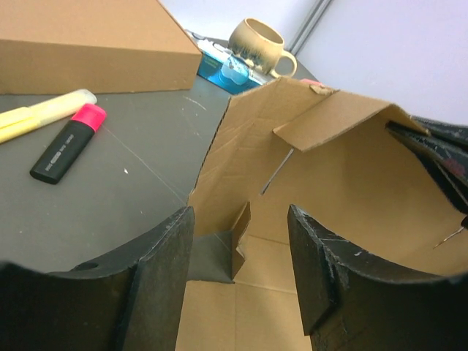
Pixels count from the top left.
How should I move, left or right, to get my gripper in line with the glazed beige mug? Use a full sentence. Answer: Horizontally, the glazed beige mug is offset from the gripper to the right.
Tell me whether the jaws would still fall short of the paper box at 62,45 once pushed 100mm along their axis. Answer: yes
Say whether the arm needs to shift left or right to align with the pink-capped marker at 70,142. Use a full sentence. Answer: Relative to my fingers, the pink-capped marker at 70,142 is on my left.
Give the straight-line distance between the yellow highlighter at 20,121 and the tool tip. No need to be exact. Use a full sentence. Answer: The separation between the fingertips and the yellow highlighter measures 246mm.
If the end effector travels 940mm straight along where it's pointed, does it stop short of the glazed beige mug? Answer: no
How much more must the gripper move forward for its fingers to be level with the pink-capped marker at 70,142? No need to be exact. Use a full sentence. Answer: The forward distance from the fingertips along the gripper's axis to the pink-capped marker at 70,142 is 120mm.
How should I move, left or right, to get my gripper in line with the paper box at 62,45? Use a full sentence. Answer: The lateral correction needed for the paper box at 62,45 is to the left.
